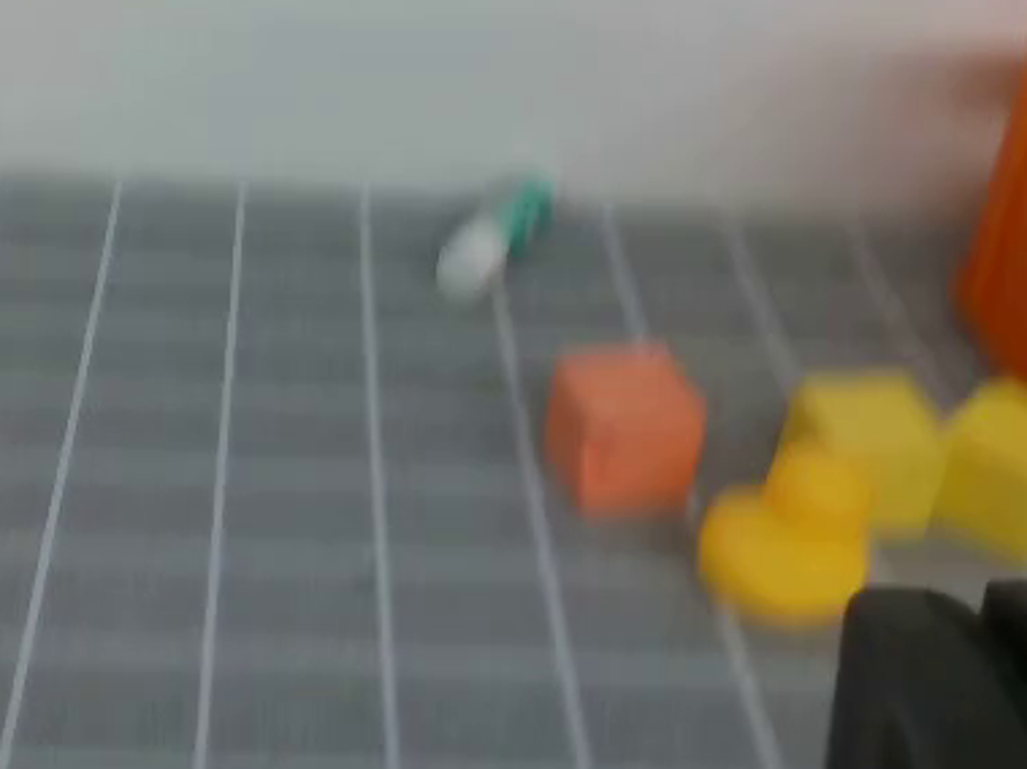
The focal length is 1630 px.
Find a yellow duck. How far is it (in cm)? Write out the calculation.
Position in the image: (787, 540)
Edges: (739, 609), (848, 463)
Size in the image = √((848 - 739)² + (609 - 463)²) = 182 px
True size ≈ 5.2 cm
Distance = focal length · true size / size in the image = 1630 · 5.2 / 182 = 46.6 cm
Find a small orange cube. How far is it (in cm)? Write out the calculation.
Position in the image: (624, 429)
Edges: (624, 345), (624, 510)
Size in the image = 510 - 345 = 165 px
True size ≈ 5.2 cm
Distance = focal length · true size / size in the image = 1630 · 5.2 / 165 = 51.4 cm
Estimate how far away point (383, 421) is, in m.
0.55
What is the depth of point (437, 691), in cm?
44.7
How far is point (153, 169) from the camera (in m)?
0.67
